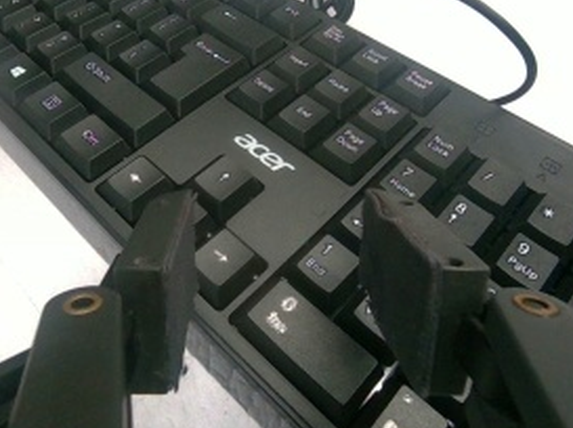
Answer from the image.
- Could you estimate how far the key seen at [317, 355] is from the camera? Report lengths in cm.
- 11.0 centimeters
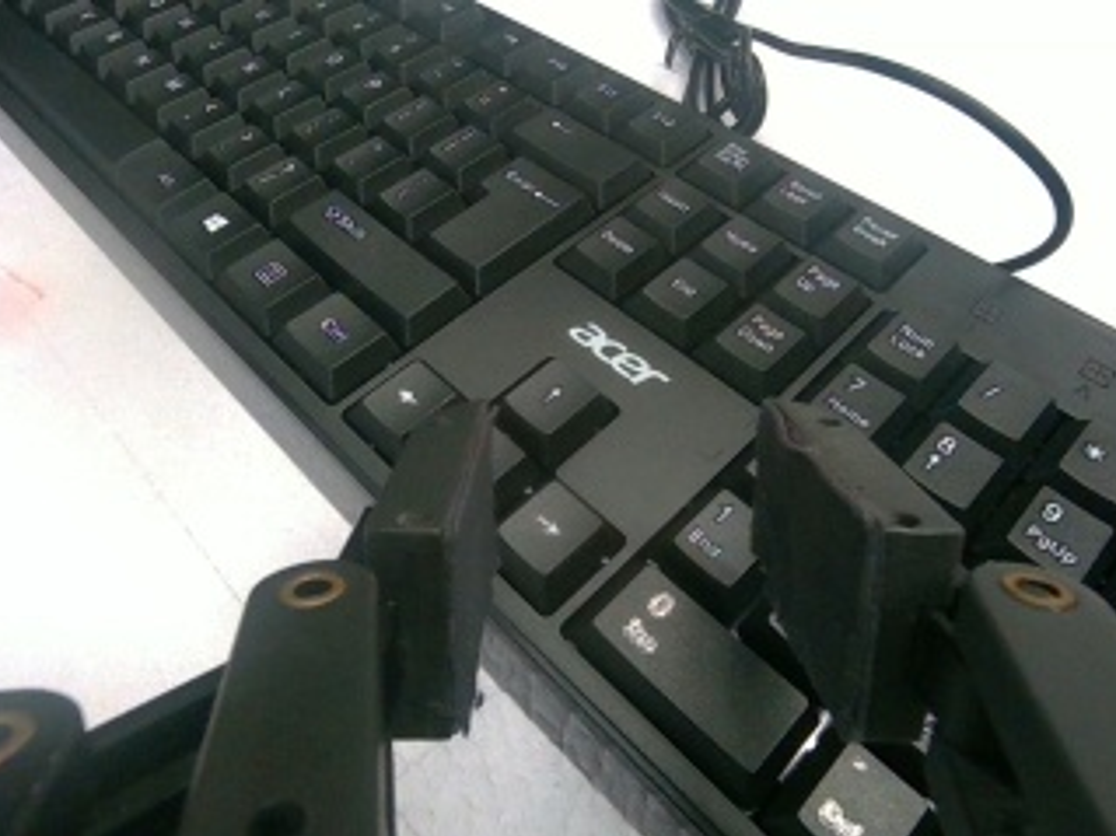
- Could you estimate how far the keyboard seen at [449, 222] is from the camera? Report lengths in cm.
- 17.0 centimeters
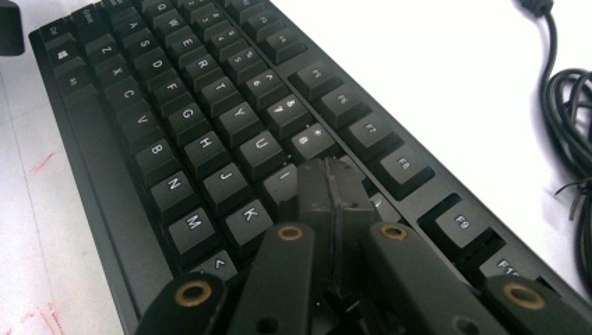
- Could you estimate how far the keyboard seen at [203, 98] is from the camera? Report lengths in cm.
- 13.8 centimeters
